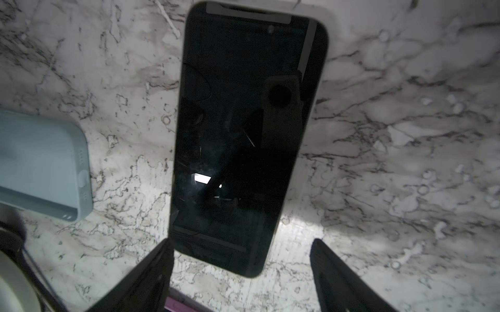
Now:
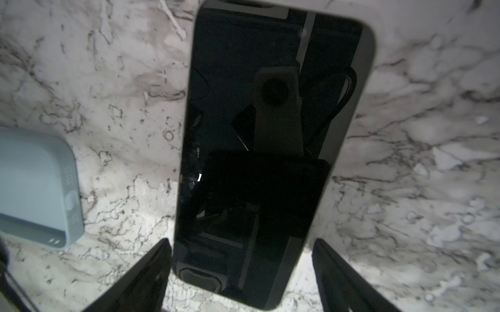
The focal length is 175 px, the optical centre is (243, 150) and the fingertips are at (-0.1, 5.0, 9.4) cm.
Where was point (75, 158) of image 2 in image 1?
[87, 141]
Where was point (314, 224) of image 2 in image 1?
[291, 197]
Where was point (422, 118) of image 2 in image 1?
[377, 101]
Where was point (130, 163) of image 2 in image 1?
[134, 145]
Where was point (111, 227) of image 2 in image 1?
[117, 203]
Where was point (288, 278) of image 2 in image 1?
[269, 246]
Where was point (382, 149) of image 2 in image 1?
[345, 128]
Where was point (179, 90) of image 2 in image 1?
[174, 81]
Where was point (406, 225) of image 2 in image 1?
[371, 197]
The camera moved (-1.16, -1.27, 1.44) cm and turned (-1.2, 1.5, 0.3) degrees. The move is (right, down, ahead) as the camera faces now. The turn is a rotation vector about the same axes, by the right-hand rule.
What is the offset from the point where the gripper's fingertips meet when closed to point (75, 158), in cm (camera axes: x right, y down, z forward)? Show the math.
In image 1: (87, 141)
Lens distortion: small
Without the rotation = (87, 141) rotated by (1.2, -1.5, -0.3) degrees = (78, 138)
Shift in y = 138 - 158 = -20 px
Pixels from centre = 138 - 150 = -12 px
Depth = (focal length × move down - pixels from centre × move ahead) / shift = (175 × (-1.27) - (-12) × 1.44) / (-20) = (-222.25 - (-17.28)) / (-20) = -204.97 / (-20) = 10.2 cm
Right of the camera = (x - centre x) × depth / focal length = (75 - 243) × 10.2 / 175 = -9.8 cm
Down from the camera = (y - centre y) × depth / focal length = (158 - 150) × 10.2 / 175 = 0.5 cm
From the fingertips = (right, down, depth) - fingertips = (-9.8, 0.5, 10.2) - (-0.1, 5.0, 9.4) = (-9.7, -4.5, 0.8) cm
If I closed now, would that point be between the fingertips? no
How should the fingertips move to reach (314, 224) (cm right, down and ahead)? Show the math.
In image 1: (291, 197)
Lens distortion: small
Without the rotation = (291, 197) rotated by (1.2, -1.5, -0.3) degrees = (286, 193)
Shift in y = 193 - 224 = -31 px
Pixels from centre = 193 - 150 = 43 px
Depth = (focal length × move down - pixels from centre × move ahead) / shift = (175 × (-1.27) - 43 × 1.44) / (-31) = (-222.25 - 61.92) / (-31) = -284.17 / (-31) = 9.2 cm
Right of the camera ≈ 3.8 cm
Down from the camera ≈ 3.6 cm
From the fingertips = (right, down, depth) - fingertips = (3.8, 3.6, 9.2) - (-0.1, 5.0, 9.4) = (3.9, -1.4, -0.2) cm
If I closed now, would that point be between the fingertips? maybe
